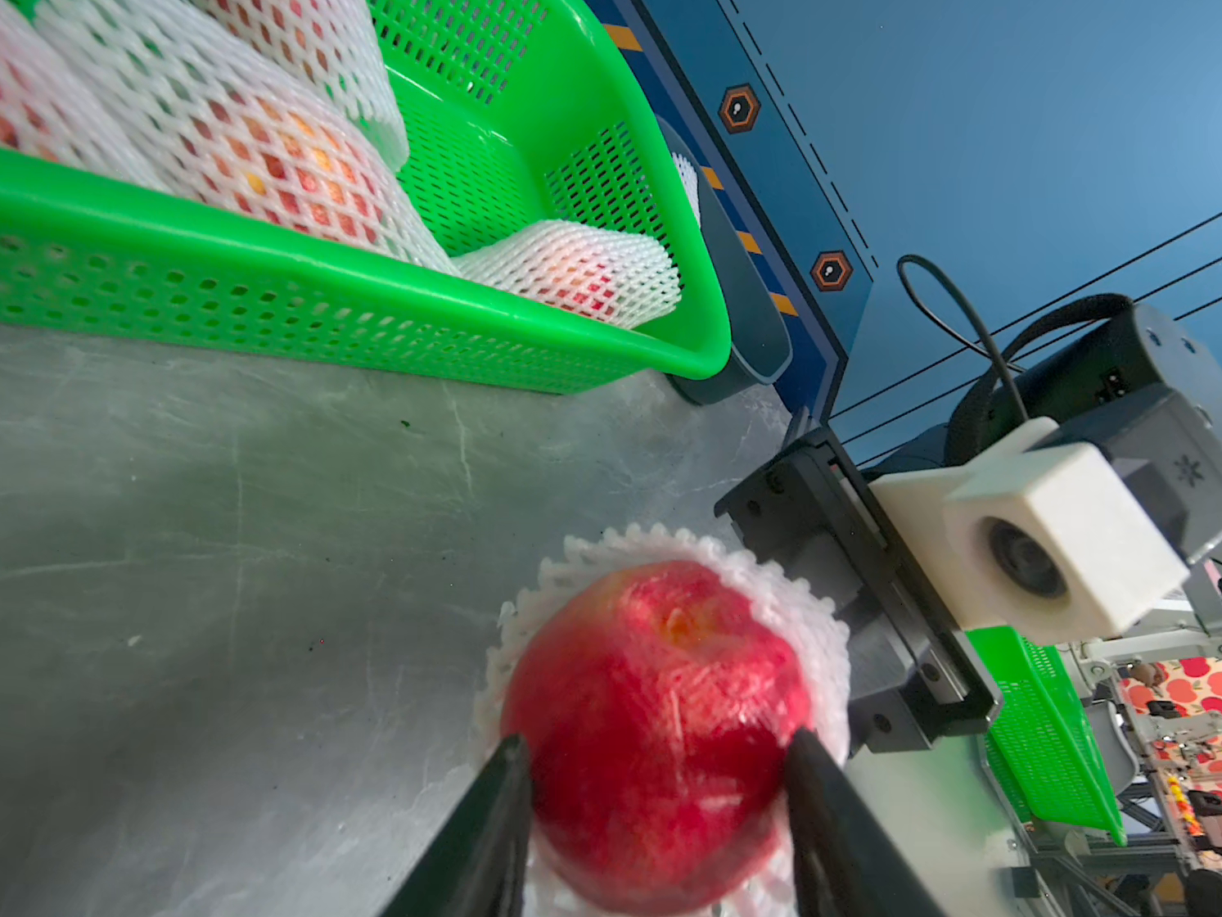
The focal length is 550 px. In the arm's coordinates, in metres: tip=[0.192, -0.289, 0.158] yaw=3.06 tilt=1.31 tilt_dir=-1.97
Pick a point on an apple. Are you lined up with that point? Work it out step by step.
Apple: at (651, 734)
Going straight down, the gripper lands at: (663, 760)
Gap right in the picture ~ -0.013 m
Gap up in the picture ~ 0.000 m
Picture right, in the arm's axes = (cos(yaw), sin(yaw)) = (cos(3.06), sin(3.06)) = (-0.997, 0.082)
Picture up, in the arm's axes = (-sin(yaw), cos(yaw)) = (-0.082, -0.997)
Move = gap right * picture right + gap up * picture up = -0.013 * (-0.997, 0.082) + 0.000 * (-0.082, -0.997) = (0.013, -0.001) m
New position = tip + move = (0.192, -0.289) + (0.013, -0.001) = (0.205, -0.290) m
Distance to move = sqrt(0.013**2 + (-0.001)**2) = 0.013 m
Lined up (within 0.02 m)? 0.013 < 0.02, so yes
